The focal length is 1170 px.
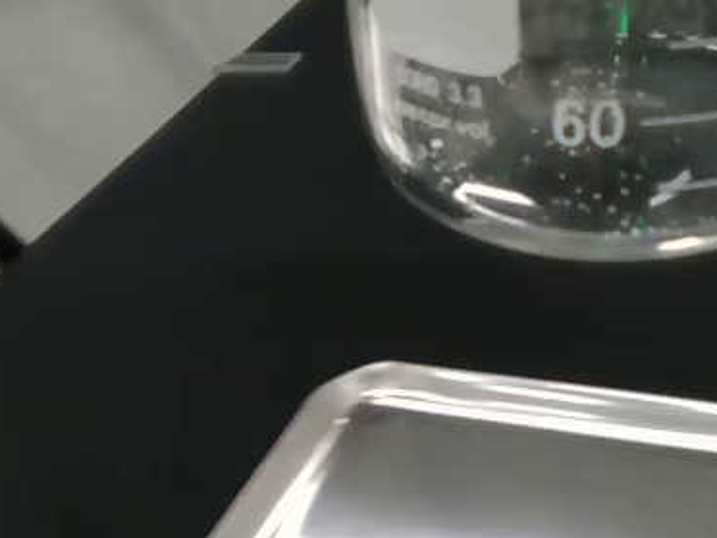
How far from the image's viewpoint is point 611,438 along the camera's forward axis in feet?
0.80

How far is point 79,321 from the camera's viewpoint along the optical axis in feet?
1.53

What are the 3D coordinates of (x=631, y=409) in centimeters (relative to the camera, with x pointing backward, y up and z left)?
(-24.6, -3.0, -5.8)

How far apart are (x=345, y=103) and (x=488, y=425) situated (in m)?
0.35

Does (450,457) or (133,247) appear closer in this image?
(450,457)

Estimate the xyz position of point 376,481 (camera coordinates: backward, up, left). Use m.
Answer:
(-0.249, -0.045, -0.004)

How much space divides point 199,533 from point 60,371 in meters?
0.12

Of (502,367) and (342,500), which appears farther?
(502,367)

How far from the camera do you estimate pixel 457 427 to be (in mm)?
257

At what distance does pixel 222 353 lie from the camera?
0.43 meters

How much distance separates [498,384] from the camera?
263mm

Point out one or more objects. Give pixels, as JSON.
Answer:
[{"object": "beaker", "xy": [633, 60]}]

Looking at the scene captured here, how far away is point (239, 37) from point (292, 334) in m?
0.68

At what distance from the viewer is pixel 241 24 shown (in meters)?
1.05

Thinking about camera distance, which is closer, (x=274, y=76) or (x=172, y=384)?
(x=172, y=384)

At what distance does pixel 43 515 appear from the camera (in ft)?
1.22

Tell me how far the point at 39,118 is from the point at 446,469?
1.07 m

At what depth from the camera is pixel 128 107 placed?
3.851ft
